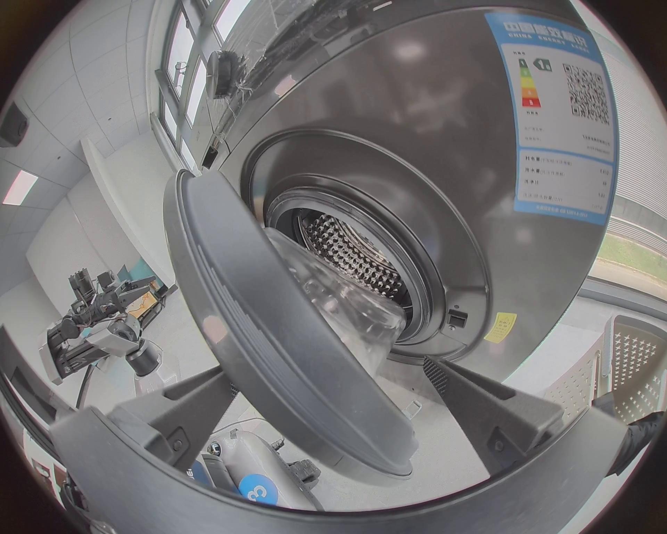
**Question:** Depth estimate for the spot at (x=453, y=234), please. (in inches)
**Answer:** The spot at (x=453, y=234) sits about 4.5 inches away.

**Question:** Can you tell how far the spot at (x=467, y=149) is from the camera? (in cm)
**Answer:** Maybe 7.3 centimeters.

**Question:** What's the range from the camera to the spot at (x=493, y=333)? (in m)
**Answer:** 0.140 meters or so.

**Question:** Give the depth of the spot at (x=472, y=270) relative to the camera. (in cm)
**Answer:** The camera is 12.2 centimeters from the spot at (x=472, y=270).

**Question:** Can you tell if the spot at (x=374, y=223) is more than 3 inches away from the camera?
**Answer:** Yes.

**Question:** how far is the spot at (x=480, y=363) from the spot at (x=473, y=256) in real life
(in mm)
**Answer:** The distance is about 178 millimeters.

